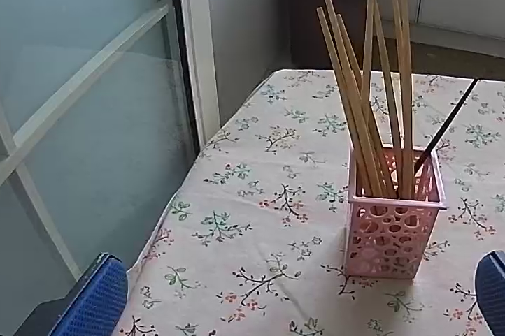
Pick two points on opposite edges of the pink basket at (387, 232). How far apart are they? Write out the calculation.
Real size ≈ 7.0 cm
Edges: (349, 211), (436, 216)
Size in pixels = √((436 − 349)² + (216 − 211)²) = 87 px
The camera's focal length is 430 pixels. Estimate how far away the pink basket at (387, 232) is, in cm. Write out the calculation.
Distance from the camera = focal length × real size / size in pixels = 430 × 7.0 / 87 = 34.6 cm
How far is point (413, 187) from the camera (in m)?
0.36
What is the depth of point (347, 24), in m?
1.10
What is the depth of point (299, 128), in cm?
56.3
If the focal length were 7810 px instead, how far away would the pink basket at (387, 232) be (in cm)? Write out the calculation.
Distance from the camera = focal length × real size / size in pixels = 7810 × 7.0 / 87 = 628.4 cm
